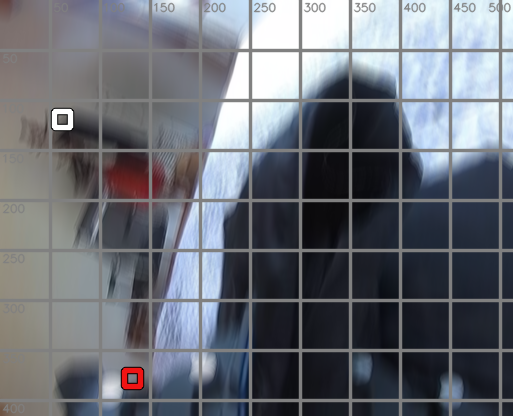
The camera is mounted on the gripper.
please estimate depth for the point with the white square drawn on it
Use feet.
The distance between the camera and the point with the white square drawn on it comes out to 7.8 feet.
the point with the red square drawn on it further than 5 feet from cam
yes
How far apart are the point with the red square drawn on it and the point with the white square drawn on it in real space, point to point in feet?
In the real scene, the point with the red square drawn on it and the point with the white square drawn on it are separated by 8.2 feet, point to point.
